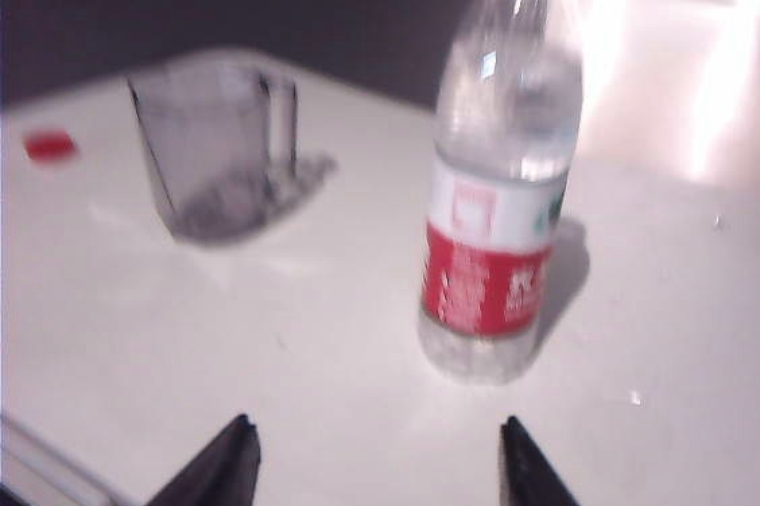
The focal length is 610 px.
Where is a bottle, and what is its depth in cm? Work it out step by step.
Location: (510, 85)
Opposite edges: (437, 127), (573, 150)
Apparent size = sqrt((573 - 437)**2 + (150 - 127)**2) = 138 px
Actual size ~ 5.9 cm
Distance from the camera = focal length * actual size / apparent size = 610 * 5.9 / 138 = 26.1 cm
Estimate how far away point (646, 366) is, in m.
0.352
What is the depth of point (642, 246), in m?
0.460
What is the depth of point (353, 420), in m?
0.302
